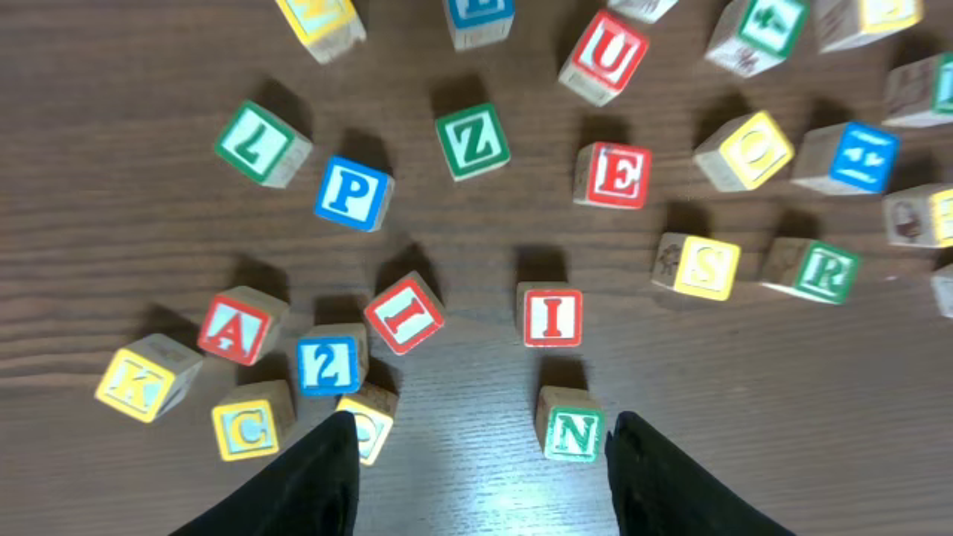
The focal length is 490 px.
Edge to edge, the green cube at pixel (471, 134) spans 1.2 inches.
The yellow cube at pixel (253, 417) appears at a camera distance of 9.7 inches.
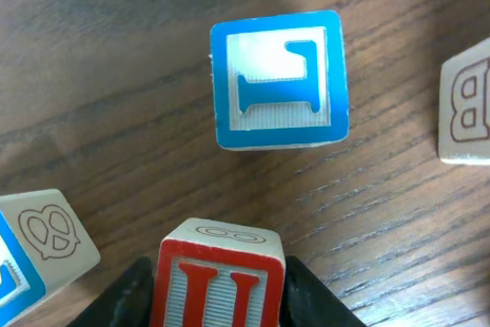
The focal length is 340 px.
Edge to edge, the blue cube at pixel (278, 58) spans 1.2 inches.
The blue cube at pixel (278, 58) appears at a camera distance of 3.1 inches.
